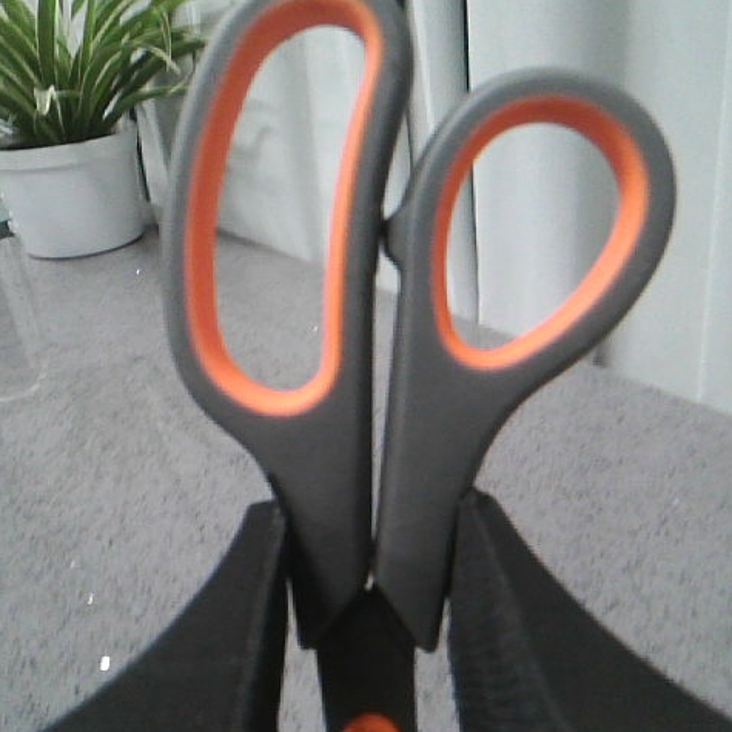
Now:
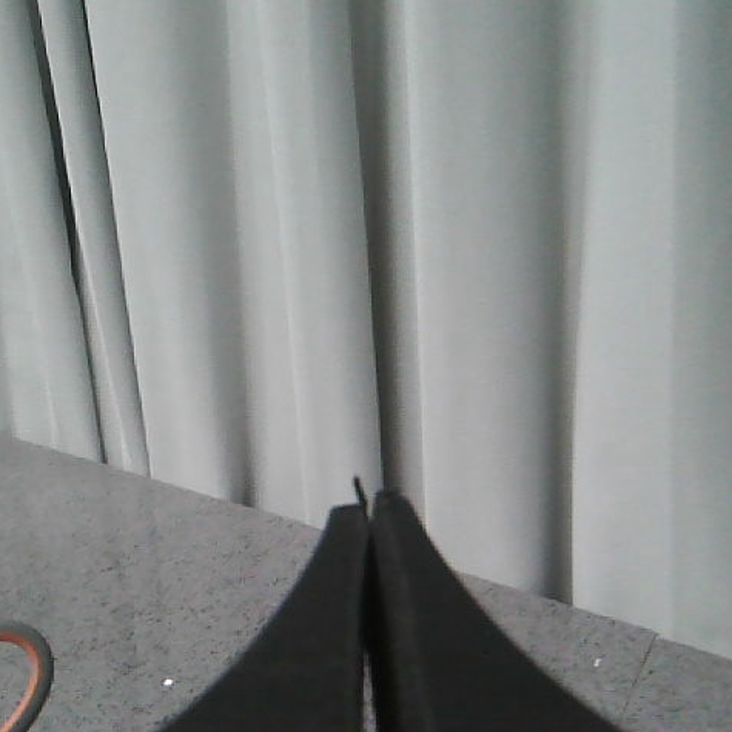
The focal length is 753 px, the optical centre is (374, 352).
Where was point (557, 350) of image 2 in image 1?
out of view
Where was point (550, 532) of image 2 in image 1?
out of view
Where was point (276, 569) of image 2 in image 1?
[659, 456]
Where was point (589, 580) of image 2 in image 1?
out of view
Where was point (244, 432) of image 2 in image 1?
hidden
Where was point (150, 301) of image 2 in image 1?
hidden
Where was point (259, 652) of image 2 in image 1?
on the gripper
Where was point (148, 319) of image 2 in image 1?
hidden
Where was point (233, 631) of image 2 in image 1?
[617, 530]
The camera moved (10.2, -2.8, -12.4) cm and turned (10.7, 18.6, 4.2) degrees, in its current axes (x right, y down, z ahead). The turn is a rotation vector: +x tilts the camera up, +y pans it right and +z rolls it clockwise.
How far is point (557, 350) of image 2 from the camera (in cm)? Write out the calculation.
Same point in image 1: out of view, so can't triangulate
Depth ≈ 52.3 cm
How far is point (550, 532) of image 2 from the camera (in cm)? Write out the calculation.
Same point in image 1: out of view, so can't triangulate
Depth ≈ 54.8 cm
